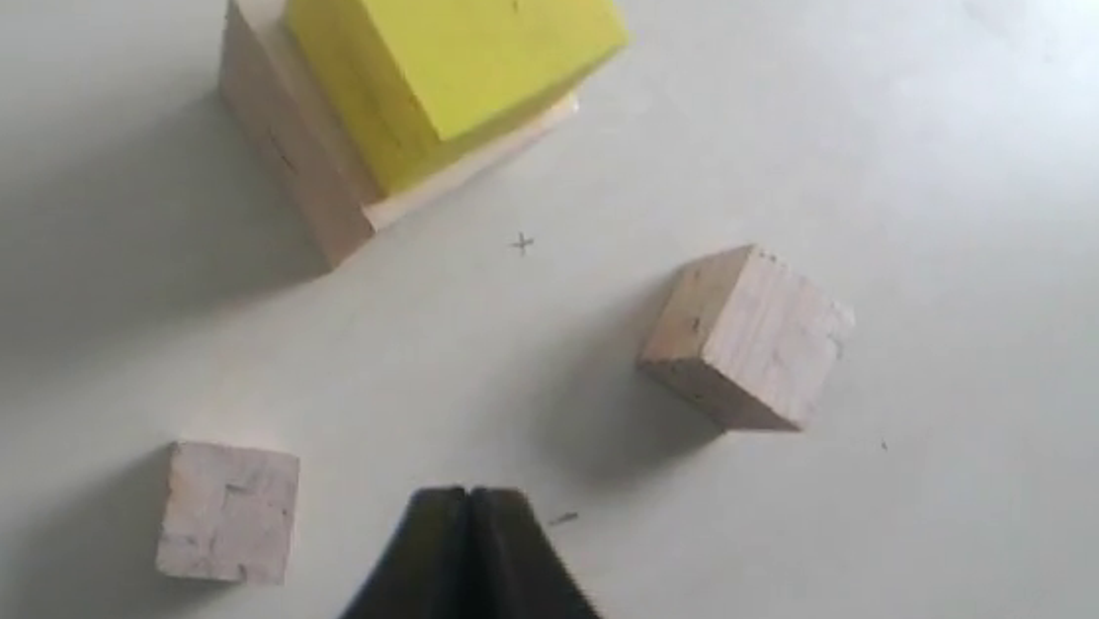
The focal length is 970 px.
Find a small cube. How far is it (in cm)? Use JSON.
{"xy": [750, 337], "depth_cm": 34.8}
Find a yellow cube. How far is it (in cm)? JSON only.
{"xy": [451, 8], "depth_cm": 23.1}
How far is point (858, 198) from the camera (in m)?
0.429
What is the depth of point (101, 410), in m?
0.327
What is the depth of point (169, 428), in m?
0.332
